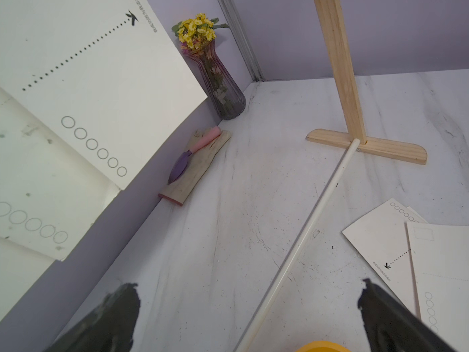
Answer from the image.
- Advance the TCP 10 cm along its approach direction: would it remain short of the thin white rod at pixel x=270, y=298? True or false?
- true
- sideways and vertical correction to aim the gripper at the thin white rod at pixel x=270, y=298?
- Shift 2.6 cm to the right and 22.8 cm down.
